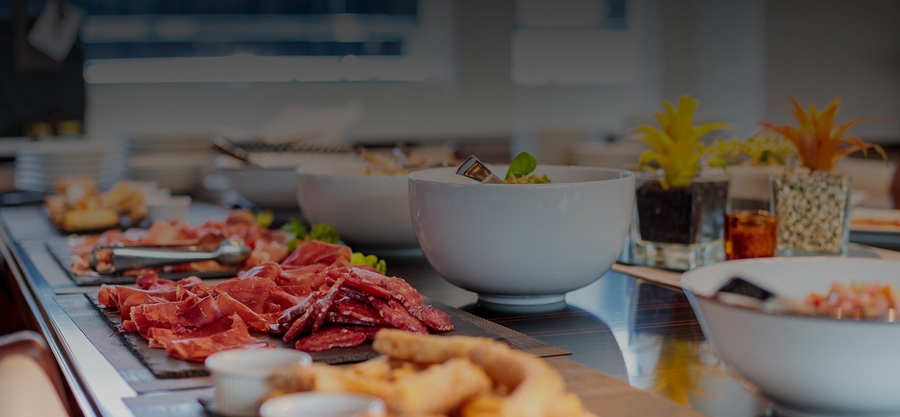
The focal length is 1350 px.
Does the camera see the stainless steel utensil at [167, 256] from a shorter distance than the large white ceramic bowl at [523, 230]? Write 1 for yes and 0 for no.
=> 0
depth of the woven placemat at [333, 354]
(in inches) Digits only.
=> 50.6
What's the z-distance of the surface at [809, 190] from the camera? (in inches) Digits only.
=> 69.2
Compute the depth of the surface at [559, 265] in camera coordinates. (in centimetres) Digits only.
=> 148.8
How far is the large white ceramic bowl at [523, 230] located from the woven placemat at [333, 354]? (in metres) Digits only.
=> 0.289
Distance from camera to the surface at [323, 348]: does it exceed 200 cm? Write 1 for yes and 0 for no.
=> 0
